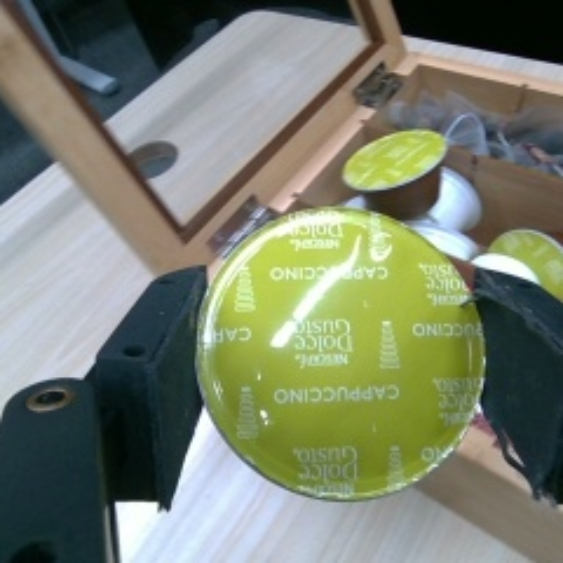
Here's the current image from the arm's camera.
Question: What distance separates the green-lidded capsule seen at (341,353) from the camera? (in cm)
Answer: about 8.2 cm

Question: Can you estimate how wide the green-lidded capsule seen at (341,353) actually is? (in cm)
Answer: about 4.8 cm

